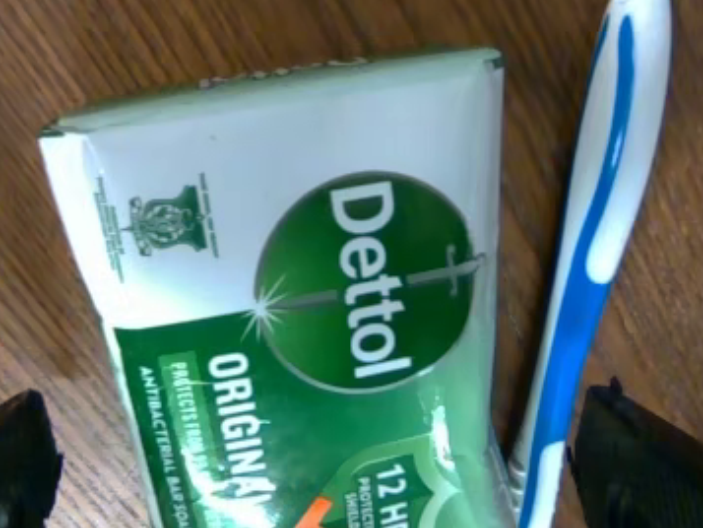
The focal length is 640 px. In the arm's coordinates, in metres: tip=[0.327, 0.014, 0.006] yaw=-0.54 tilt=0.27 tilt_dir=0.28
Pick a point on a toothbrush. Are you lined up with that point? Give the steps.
Toothbrush: at (619, 134)
Where the gripper would land: (314, 425)
Gap right in the picture ≈ 0.049 m
Gap up in the picture ≈ 0.042 m
Picture right, in the arm's axes = (cos(yaw), sin(yaw)) = (cos(-0.54), sin(-0.54)) = (0.858, -0.514)
Picture up, in the arm's axes = (-sin(yaw), cos(yaw)) = (0.514, 0.858)
Move = gap right × picture right + gap up × picture up = 0.049 × (0.858, -0.514) + 0.042 × (0.514, 0.858) = (0.064, 0.011) m
New position = tip + move = (0.327, 0.014) + (0.064, 0.011) = (0.391, 0.025) m
Length of the move = √(0.064² + 0.011²) = 0.065 m
Lined up (within 0.02 m)? 0.065 ≥ 0.02, so no
